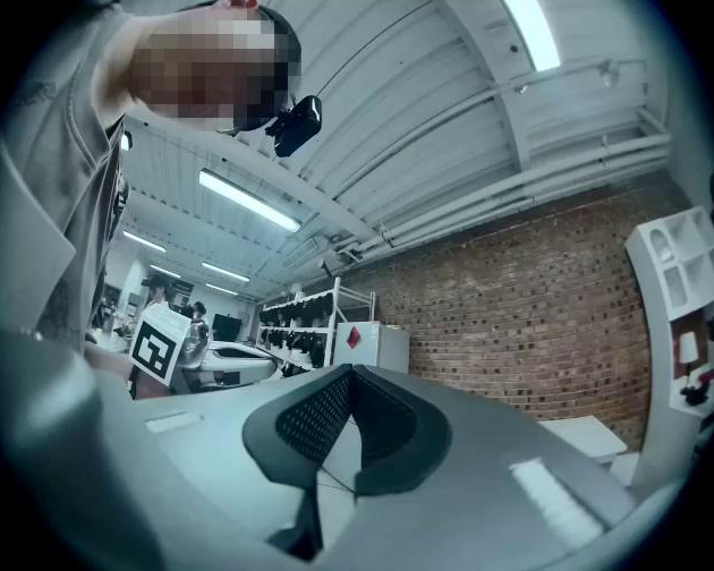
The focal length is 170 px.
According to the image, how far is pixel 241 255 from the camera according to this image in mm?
3470

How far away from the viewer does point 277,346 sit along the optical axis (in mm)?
2522

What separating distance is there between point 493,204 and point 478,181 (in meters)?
0.408

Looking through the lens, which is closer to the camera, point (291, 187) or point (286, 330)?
point (291, 187)

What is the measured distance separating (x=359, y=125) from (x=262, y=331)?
146.10 inches

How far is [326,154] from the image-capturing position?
4.432ft

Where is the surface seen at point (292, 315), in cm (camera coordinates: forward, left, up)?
(236.7, 92.4, -43.5)

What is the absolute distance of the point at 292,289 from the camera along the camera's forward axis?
282.4 cm

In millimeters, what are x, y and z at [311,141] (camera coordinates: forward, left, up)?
(1222, 408, 1285)

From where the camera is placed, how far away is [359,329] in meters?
1.433

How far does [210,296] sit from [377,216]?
5633 mm

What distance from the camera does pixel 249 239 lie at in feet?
9.346

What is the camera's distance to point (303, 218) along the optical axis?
2.246 m

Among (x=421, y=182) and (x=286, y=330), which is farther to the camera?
(x=286, y=330)

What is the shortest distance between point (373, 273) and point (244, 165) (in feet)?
6.596

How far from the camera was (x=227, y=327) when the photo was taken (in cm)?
484.2

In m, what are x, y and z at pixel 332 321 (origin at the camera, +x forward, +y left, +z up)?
(1.661, 0.241, -0.353)

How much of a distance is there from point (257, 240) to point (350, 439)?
3.246 m

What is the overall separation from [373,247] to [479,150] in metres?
1.565

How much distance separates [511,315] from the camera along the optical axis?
3.547ft

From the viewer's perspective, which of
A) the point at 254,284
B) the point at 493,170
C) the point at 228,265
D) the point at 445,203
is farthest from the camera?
the point at 254,284

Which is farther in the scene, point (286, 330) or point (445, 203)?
point (286, 330)

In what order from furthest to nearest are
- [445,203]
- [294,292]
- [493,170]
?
[294,292] > [445,203] > [493,170]
